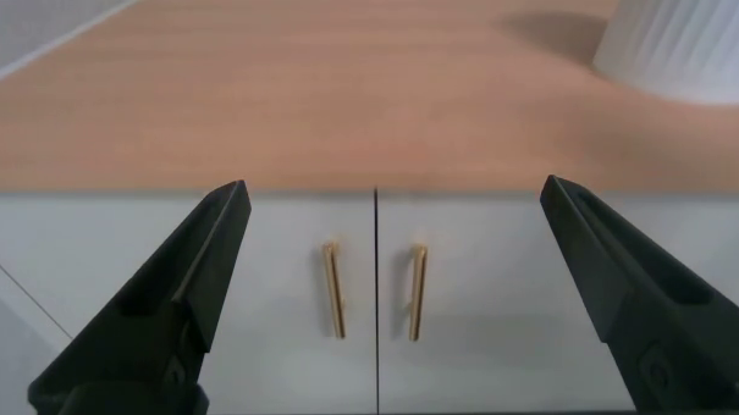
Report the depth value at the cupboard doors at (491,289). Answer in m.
0.419 m
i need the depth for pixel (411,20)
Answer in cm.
61.5 cm
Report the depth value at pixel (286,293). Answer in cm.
42.2 cm
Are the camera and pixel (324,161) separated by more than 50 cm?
No
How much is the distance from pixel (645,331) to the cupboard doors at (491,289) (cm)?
34.8 cm
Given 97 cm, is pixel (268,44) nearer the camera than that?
Yes
